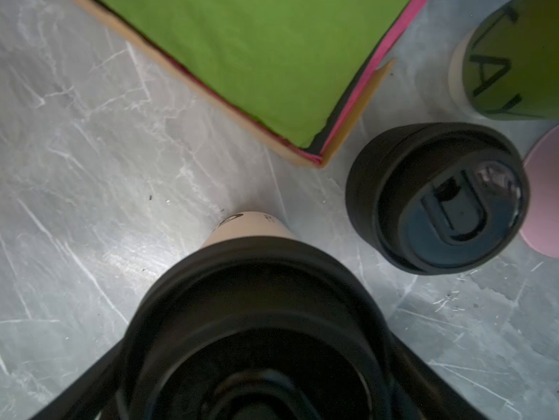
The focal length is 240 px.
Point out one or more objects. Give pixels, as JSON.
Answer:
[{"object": "black lid", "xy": [258, 291]}]

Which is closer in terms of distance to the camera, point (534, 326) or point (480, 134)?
point (480, 134)

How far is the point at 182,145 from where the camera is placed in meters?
0.16

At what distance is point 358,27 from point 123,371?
165 mm

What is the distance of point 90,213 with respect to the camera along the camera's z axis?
0.16 metres

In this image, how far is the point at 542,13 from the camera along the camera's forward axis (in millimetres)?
121

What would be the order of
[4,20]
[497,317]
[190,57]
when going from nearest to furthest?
[190,57]
[4,20]
[497,317]

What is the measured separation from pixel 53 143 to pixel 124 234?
0.07 m

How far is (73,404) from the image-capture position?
0.197ft

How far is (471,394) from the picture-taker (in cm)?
24.1

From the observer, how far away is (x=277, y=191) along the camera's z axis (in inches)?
7.01

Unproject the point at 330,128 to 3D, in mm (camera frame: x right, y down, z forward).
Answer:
(26, -39, 126)

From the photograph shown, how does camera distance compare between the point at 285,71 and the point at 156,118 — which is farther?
the point at 156,118

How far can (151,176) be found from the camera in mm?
163

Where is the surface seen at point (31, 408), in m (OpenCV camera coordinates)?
(-0.206, 0.154, 0.187)

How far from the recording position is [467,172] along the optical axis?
0.13 m

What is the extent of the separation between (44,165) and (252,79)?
0.512 feet

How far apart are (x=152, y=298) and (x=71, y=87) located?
162mm
